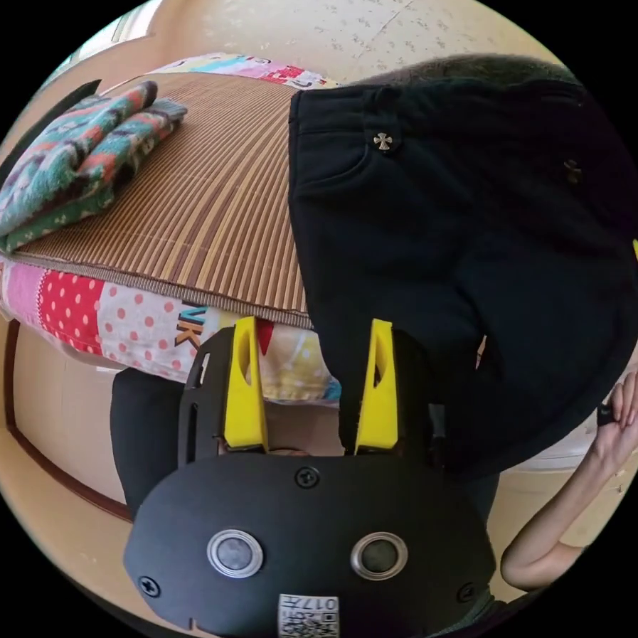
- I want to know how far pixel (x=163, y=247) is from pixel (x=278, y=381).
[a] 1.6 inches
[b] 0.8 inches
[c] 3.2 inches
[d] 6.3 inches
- [d] 6.3 inches
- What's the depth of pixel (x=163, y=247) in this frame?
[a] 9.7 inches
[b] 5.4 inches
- [b] 5.4 inches
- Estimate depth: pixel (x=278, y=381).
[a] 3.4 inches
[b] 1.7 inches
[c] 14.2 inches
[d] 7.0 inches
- [d] 7.0 inches
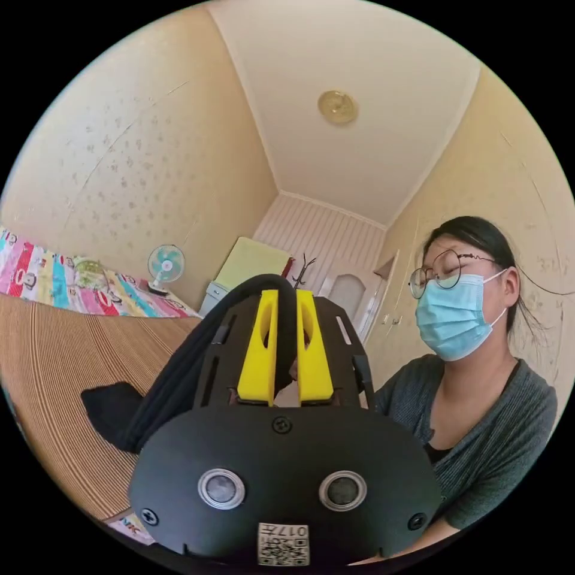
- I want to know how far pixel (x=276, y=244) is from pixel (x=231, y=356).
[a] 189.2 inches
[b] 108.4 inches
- [b] 108.4 inches
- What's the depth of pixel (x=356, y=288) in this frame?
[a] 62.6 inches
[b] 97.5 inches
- [b] 97.5 inches
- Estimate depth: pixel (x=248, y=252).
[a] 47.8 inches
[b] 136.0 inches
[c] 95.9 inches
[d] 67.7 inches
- [c] 95.9 inches
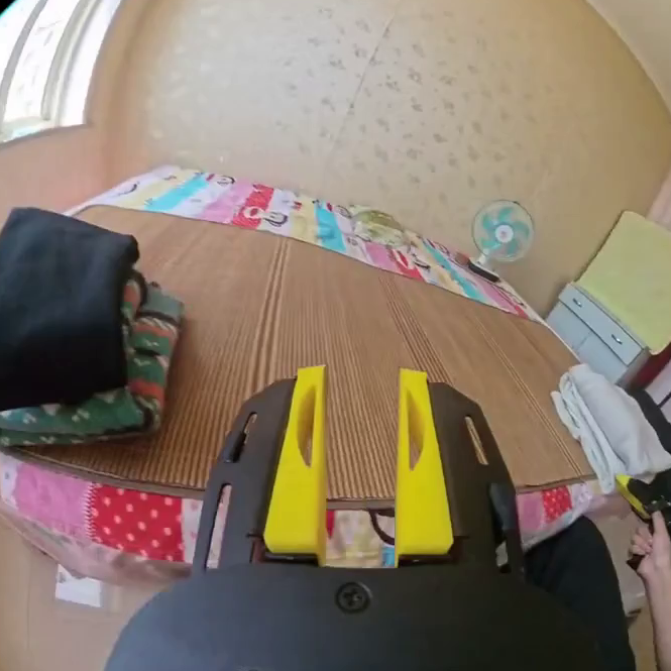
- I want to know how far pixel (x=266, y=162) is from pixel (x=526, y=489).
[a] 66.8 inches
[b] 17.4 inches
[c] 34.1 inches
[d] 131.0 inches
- [a] 66.8 inches
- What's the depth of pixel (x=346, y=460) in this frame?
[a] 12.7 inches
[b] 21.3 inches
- [a] 12.7 inches
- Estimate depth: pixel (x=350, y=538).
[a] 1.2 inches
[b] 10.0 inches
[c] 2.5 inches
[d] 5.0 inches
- [b] 10.0 inches
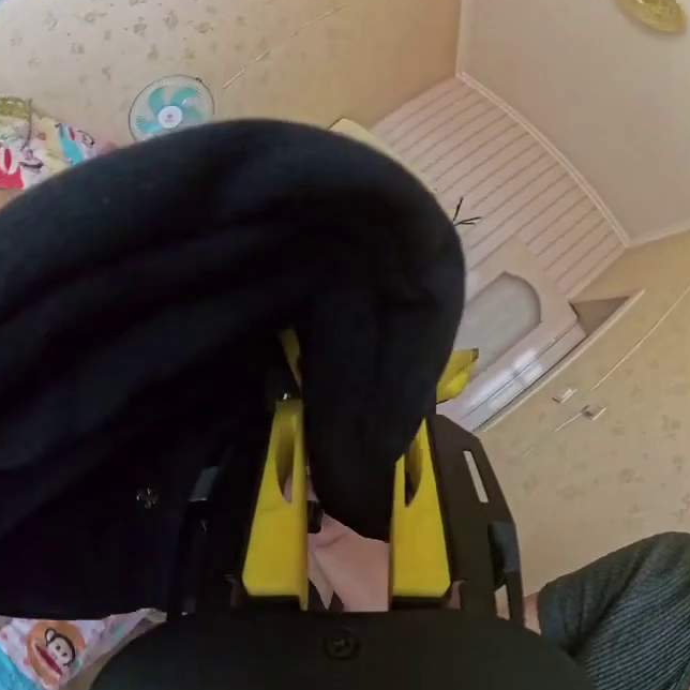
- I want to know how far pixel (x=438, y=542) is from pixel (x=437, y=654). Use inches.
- 1.2 inches
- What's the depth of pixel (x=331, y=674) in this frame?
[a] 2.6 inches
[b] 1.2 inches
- [b] 1.2 inches
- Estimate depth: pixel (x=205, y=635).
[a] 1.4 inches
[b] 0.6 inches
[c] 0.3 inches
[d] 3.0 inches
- [a] 1.4 inches
